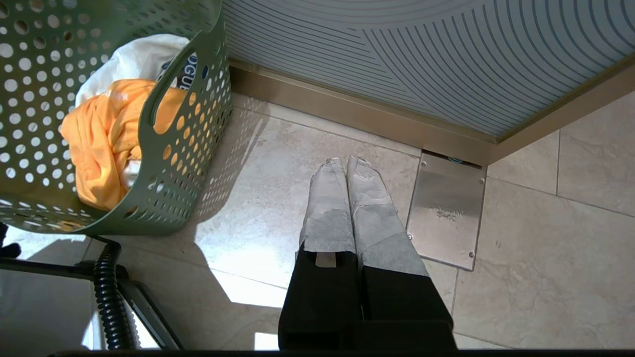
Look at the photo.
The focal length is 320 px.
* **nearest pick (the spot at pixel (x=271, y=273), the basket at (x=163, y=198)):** The basket at (x=163, y=198)
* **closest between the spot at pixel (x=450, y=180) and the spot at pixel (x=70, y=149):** The spot at pixel (x=70, y=149)
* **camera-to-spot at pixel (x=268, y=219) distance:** 662 millimeters
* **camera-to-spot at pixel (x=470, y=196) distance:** 726 millimeters
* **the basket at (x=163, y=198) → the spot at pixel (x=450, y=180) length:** 586 millimeters
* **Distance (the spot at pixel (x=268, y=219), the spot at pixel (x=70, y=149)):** 370 millimeters
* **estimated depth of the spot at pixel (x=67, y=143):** 554 millimeters
